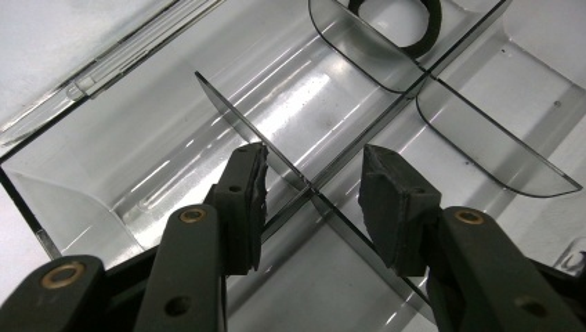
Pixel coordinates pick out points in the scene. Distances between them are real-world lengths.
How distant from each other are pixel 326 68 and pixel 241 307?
0.346 feet

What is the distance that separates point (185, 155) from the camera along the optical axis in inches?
4.96

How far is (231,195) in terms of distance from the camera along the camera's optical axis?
6.4 cm

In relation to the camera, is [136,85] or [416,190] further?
[136,85]

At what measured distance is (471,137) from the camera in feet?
0.374

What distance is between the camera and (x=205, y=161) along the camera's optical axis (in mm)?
125

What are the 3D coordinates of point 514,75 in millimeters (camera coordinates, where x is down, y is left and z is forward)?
(-41, -100, 134)

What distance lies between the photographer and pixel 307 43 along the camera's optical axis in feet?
0.462

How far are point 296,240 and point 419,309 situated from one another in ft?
0.163

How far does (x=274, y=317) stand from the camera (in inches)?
4.20

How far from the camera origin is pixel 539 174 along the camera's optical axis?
99 millimetres

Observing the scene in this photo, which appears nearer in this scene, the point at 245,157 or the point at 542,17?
the point at 245,157

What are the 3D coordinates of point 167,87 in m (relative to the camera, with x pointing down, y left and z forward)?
(-0.036, 0.057, 0.136)

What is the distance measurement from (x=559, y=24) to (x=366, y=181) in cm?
14.2

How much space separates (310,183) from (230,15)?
0.102 m

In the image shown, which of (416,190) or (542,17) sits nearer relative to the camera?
(416,190)

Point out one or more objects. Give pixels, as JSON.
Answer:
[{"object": "ring", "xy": [415, 38]}, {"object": "smoked divider", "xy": [277, 162]}]

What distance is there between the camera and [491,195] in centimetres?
11.8
